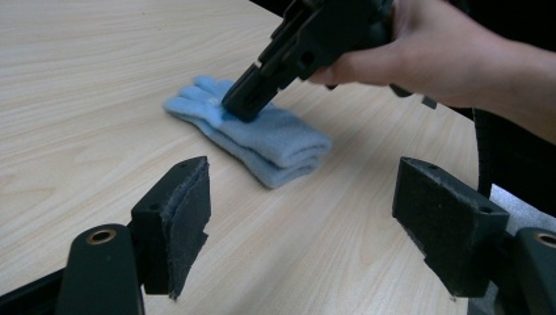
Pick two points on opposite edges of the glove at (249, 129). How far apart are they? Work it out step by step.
Real span ≈ 13.2 cm
Endpoints: (185, 87), (311, 171)
Span in pixels = √((311 − 185)² + (171 − 87)²) = 151 px
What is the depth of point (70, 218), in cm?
15.2
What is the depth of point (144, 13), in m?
0.364
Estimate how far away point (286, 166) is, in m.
0.200
